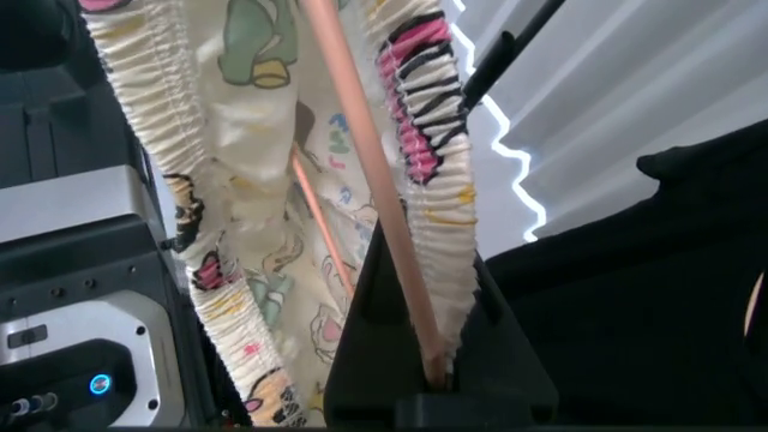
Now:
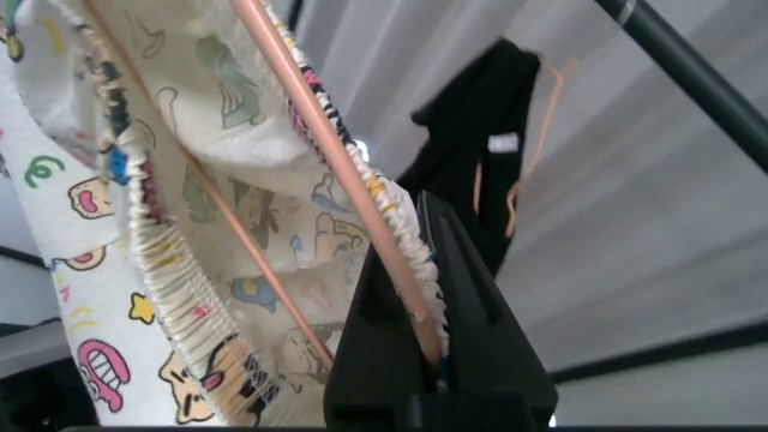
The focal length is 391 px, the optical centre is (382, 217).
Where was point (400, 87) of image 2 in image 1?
[609, 104]
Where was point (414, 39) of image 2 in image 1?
[649, 53]
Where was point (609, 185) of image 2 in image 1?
out of view
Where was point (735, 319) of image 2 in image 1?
out of view
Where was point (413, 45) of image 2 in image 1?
[644, 60]
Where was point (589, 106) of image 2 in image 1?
out of view
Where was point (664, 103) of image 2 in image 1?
out of view
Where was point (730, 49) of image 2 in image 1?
out of view
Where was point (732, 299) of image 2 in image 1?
out of view
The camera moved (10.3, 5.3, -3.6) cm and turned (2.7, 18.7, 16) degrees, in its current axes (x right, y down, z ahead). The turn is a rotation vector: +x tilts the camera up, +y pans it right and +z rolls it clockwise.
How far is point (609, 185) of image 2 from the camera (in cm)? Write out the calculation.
Match in image 1: out of view, so can't triangulate
Depth by eye ~ 95.4 cm
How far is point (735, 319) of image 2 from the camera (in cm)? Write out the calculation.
Match in image 1: out of view, so can't triangulate
Depth by eye ~ 84.9 cm
